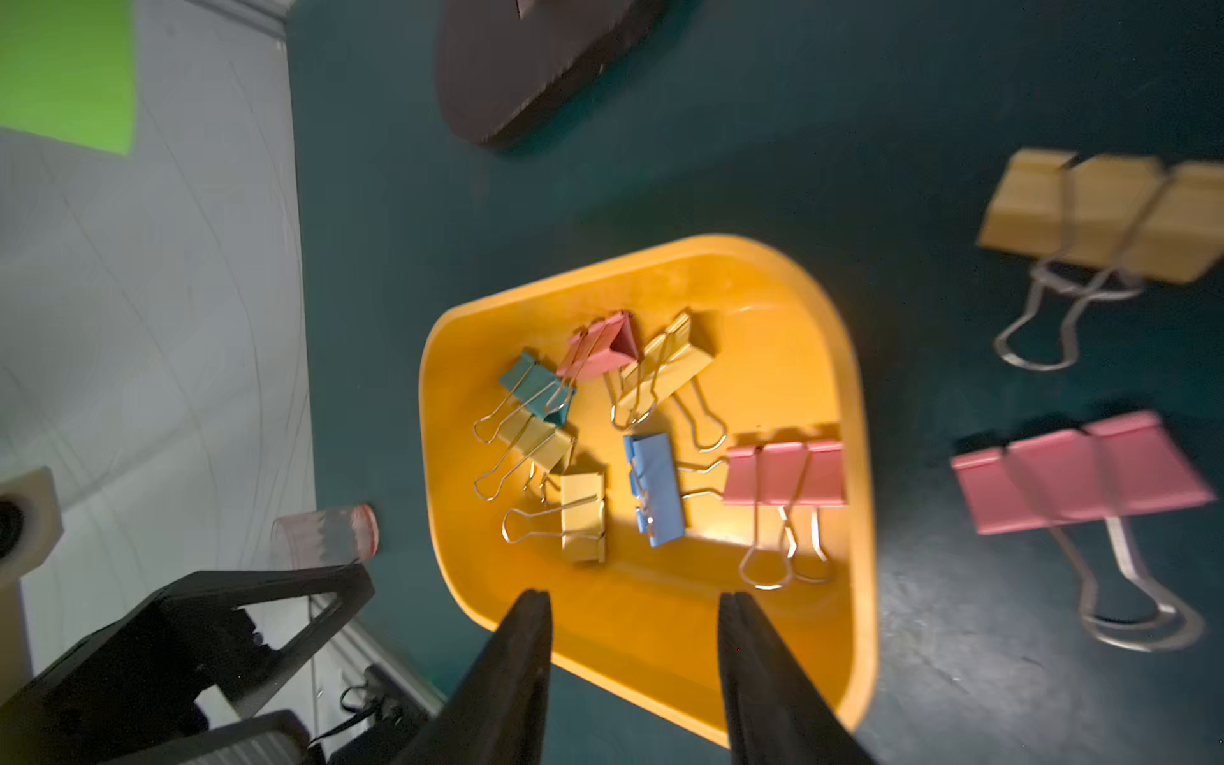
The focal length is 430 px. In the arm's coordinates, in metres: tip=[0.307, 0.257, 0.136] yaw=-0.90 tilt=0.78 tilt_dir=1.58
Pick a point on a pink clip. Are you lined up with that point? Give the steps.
Pink clip: pixel (1052, 471)
Going straight down, the gripper lands at: (781, 504)
Gap right in the image ≈ 0.081 m
Gap up in the image ≈ 0.022 m
Image right, in the arm's axes = (cos(yaw), sin(yaw)) = (cos(-0.90), sin(-0.90)) = (0.622, -0.783)
Image up, in the arm's axes = (-sin(yaw), cos(yaw)) = (0.783, 0.622)
Move = gap right × image right + gap up × image up = 0.081 × (0.622, -0.783) + 0.022 × (0.783, 0.622) = (0.068, -0.050) m
New position = tip + move = (0.307, 0.257) + (0.068, -0.050) = (0.375, 0.207) m
Distance to move = √(0.068² + (-0.050)²) = 0.084 m
Lined up (within 0.02 m)? 0.084 ≥ 0.02, so no
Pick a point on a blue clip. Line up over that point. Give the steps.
Blue clip: pixel (648, 450)
Going straight down, the gripper lands at: (781, 504)
Gap right in the image ≈ -0.069 m
Gap up in the image ≈ 0.013 m
Image right, in the arm's axes = (cos(yaw), sin(yaw)) = (cos(-0.90), sin(-0.90)) = (0.622, -0.783)
Image up, in the arm's axes = (-sin(yaw), cos(yaw)) = (0.783, 0.622)
Move = gap right × image right + gap up × image up = -0.069 × (0.622, -0.783) + 0.013 × (0.783, 0.622) = (-0.033, 0.062) m
New position = tip + move = (0.307, 0.257) + (-0.033, 0.062) = (0.274, 0.319) m
Distance to move = √((-0.033)² + 0.062²) = 0.070 m
Lined up before moving (within 0.02 m)? 0.070 ≥ 0.02, so no
